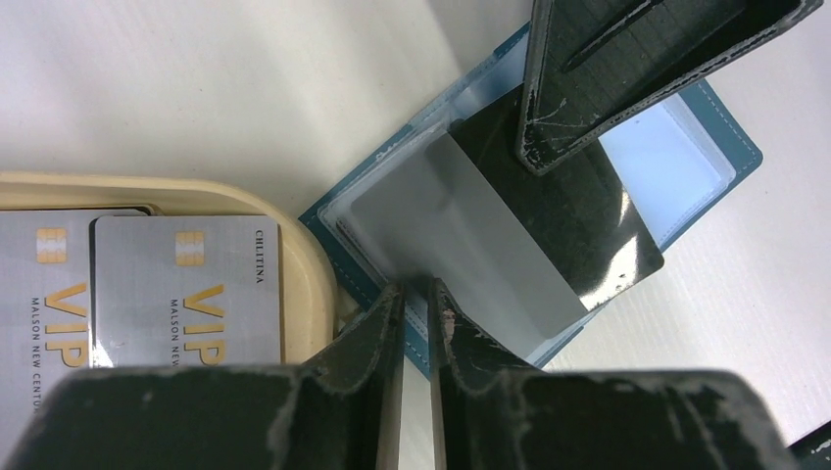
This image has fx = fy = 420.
If you were moving the grey card at pixel (185, 288) instead, would you move it left or right, as the camera sees it, to put it dead centre? right
Moving the grey card at pixel (185, 288) away from the photo's centre by pulling: which side is the puller on, right or left? left
